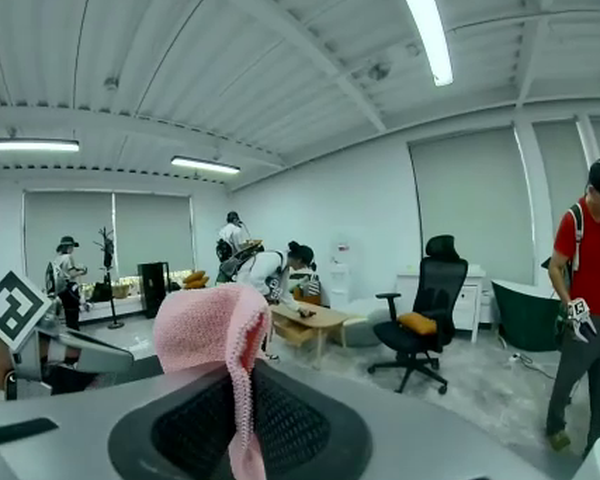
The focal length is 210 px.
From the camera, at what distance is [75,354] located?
0.121 metres

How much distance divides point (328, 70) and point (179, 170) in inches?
128.16

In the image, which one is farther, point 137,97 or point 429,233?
point 429,233

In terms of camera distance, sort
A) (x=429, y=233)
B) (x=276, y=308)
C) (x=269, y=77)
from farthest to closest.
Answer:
(x=429, y=233), (x=276, y=308), (x=269, y=77)

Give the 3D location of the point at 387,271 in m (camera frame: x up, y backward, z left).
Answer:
(-0.446, -3.121, -1.289)

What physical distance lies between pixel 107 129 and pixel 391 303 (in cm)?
348.0

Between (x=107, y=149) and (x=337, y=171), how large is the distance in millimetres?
3681

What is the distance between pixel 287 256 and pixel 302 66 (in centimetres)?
184.2

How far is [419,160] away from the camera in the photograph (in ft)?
9.688

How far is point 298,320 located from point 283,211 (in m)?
2.587

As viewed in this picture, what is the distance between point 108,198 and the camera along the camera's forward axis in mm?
2922

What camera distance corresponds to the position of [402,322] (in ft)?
5.609

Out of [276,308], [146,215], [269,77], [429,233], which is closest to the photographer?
[269,77]

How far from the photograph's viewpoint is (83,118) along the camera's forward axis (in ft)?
4.438

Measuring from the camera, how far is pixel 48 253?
6.647ft

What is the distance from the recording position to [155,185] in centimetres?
353.8

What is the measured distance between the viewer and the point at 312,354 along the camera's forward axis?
2.136 metres

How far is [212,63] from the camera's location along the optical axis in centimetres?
151.7

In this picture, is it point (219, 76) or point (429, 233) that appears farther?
point (429, 233)

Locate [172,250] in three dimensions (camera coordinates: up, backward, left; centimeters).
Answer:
(-19.8, -387.8, 264.6)

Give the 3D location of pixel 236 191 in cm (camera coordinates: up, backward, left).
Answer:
(118.7, -487.1, 147.7)

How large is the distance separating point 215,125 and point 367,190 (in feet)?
7.863

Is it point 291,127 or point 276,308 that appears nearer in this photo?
point 276,308
